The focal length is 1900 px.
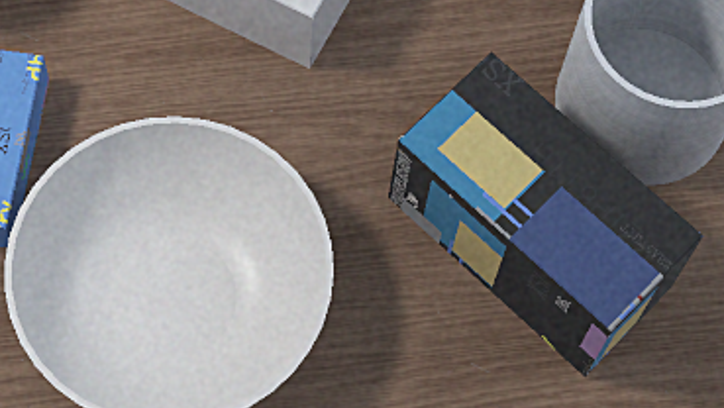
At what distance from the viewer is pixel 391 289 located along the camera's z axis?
34.22 inches

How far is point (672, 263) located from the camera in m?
0.805

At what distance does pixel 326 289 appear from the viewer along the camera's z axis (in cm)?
81.9

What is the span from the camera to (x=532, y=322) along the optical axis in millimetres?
858

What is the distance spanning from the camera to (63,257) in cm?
85.0

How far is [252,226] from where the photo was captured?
2.834 feet

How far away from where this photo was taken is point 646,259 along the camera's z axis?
31.70 inches

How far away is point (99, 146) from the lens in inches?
33.15

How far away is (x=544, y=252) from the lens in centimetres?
80.4
